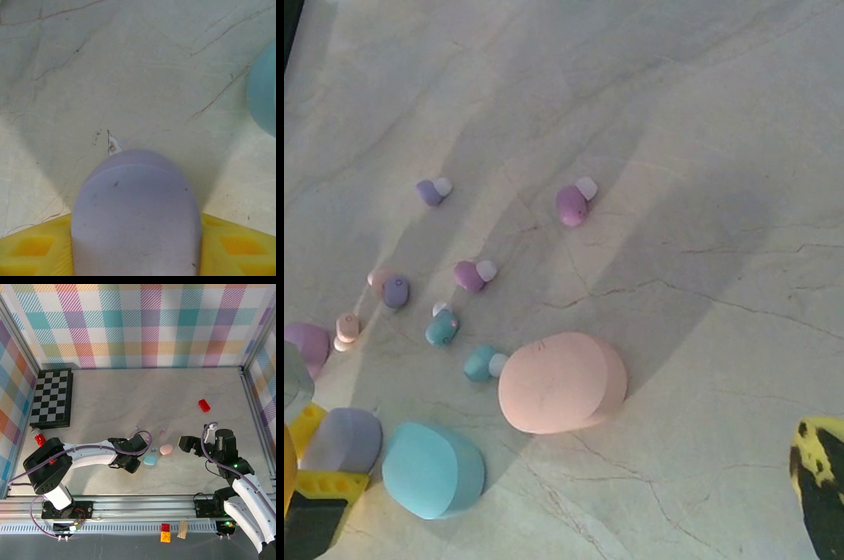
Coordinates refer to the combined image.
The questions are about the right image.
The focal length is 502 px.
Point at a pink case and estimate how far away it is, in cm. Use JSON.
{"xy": [562, 382], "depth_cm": 21.5}
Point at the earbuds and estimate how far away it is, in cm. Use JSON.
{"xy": [473, 275], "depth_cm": 28.8}
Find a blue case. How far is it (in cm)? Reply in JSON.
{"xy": [433, 469], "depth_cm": 24.7}
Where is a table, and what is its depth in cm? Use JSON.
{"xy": [742, 102], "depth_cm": 23.0}
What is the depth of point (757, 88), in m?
0.228
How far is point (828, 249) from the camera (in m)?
0.190
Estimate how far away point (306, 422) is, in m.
0.311
